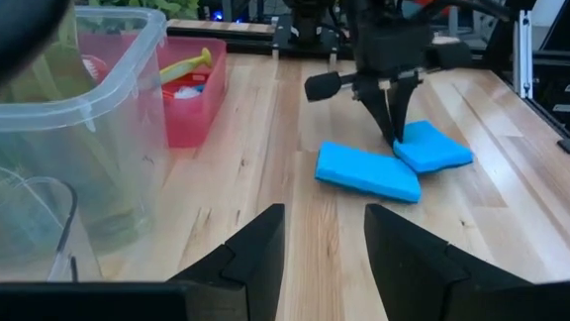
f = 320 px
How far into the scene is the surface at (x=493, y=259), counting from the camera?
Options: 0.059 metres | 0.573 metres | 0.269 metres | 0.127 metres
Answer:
0.269 metres
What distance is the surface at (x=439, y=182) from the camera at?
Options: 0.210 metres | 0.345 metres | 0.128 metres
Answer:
0.345 metres
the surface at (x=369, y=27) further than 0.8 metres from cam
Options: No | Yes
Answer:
No
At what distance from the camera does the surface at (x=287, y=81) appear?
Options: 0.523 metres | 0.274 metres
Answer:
0.523 metres
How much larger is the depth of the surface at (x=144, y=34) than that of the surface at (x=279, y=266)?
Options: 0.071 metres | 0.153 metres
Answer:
0.153 metres
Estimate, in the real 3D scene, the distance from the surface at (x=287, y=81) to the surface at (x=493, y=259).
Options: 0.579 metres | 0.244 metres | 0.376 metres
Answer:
0.376 metres
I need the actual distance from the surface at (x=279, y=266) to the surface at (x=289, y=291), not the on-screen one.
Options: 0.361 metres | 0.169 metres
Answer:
0.169 metres
